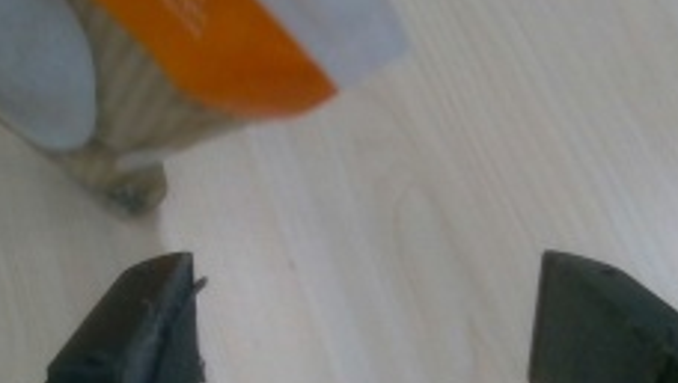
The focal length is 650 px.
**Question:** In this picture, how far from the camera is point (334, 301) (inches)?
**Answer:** Approx. 11.0 in.

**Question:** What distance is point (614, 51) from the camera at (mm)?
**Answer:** Approx. 400 mm.

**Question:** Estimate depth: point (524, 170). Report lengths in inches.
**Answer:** Approx. 13.4 in.

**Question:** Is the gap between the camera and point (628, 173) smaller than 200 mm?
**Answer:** No.

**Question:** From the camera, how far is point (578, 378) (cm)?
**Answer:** Approx. 8.9 cm.

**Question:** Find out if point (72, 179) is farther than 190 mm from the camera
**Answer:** Yes.

